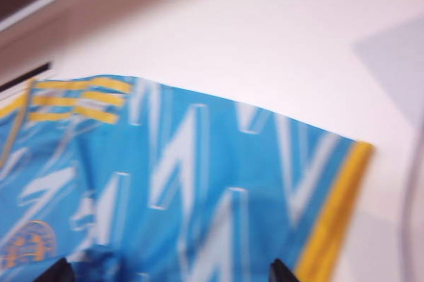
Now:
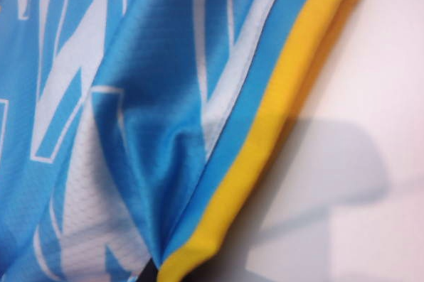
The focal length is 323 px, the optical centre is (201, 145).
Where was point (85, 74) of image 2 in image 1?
[185, 162]
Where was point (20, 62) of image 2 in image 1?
[139, 151]
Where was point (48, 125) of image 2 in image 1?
[163, 188]
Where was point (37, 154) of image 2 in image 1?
[154, 205]
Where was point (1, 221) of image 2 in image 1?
[135, 244]
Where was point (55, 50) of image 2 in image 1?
[162, 146]
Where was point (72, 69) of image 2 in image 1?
[177, 158]
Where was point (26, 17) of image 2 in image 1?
[139, 124]
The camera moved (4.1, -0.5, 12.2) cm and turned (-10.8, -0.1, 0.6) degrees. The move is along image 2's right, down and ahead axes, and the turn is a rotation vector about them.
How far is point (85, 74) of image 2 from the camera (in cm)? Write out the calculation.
In image 1: (185, 162)
Lens distortion: small
Without the rotation = (185, 162) rotated by (10.8, 0.1, -0.6) degrees = (185, 101)
Disparity in x = 185 - 85 = 100 px
Pixels from centre = 185 - 201 = -16 px
Depth = (focal length * move right - pixels from centre * move ahead) / disparity = (323 * 4.1 - (-16) * 12.2) / 100 = (1324.3 - (-195.2)) / 100 = 1519.5 / 100 = 15.2 cm
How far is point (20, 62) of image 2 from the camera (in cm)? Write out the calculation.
In image 1: (139, 151)
Lens distortion: small
Without the rotation = (139, 151) rotated by (10.8, 0.1, -0.6) degrees = (138, 90)
Disparity in x = 138 - 20 = 118 px
Pixels from centre = 138 - 201 = -63 px
Depth = (focal length * move right - pixels from centre * move ahead) / disparity = (323 * 4.1 - (-63) * 12.2) / 118 = (1324.3 - (-768.6)) / 118 = 2092.9 / 118 = 17.7 cm
